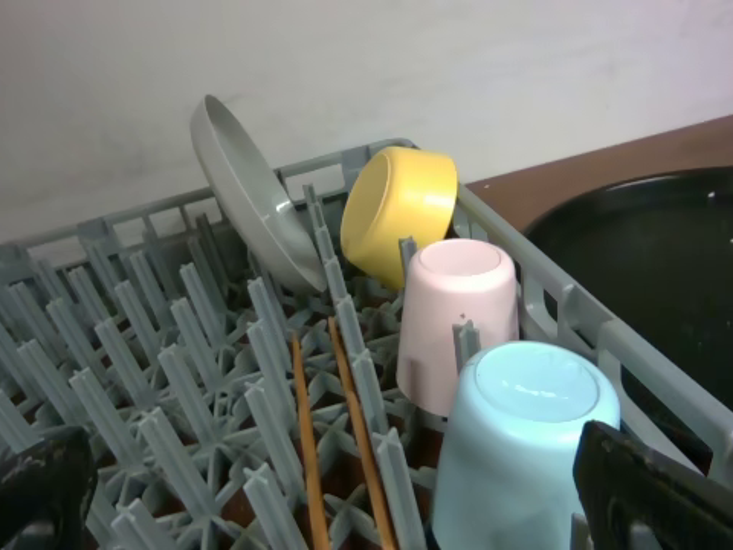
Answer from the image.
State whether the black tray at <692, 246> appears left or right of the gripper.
Right for the black tray.
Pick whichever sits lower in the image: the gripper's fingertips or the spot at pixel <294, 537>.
In the image, the spot at pixel <294, 537> appears lower than the gripper's fingertips.
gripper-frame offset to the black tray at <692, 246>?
You'd move 29.1cm right, 8.4cm down and 30.4cm forward.
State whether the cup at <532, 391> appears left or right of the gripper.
Right for the cup at <532, 391>.
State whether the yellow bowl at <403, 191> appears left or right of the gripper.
Right for the yellow bowl.
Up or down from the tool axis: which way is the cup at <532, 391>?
In the tool frame, the vertical direction toward the cup at <532, 391> is down.
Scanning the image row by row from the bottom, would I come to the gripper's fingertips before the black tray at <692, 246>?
Yes.
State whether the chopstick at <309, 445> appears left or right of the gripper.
Left for the chopstick at <309, 445>.
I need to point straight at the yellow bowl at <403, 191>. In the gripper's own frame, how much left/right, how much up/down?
Go 4.7cm right and 3.0cm down.
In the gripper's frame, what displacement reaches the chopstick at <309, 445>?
The gripper should go 1.7cm left, 14.5cm down and 14.7cm forward.
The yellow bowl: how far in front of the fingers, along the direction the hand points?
The yellow bowl: 27.4cm.
